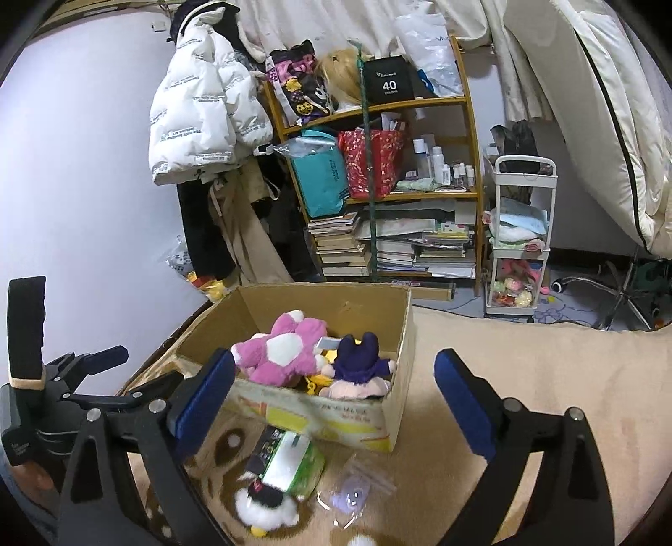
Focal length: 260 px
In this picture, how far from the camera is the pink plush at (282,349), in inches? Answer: 10.4 in.
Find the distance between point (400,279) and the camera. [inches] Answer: 42.9 in.
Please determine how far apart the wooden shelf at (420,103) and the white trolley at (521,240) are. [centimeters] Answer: 52.8 cm.
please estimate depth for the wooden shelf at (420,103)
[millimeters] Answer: 652 mm.
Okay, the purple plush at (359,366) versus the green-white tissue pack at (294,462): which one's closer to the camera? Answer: The green-white tissue pack.
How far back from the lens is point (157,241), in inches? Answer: 39.7 in.
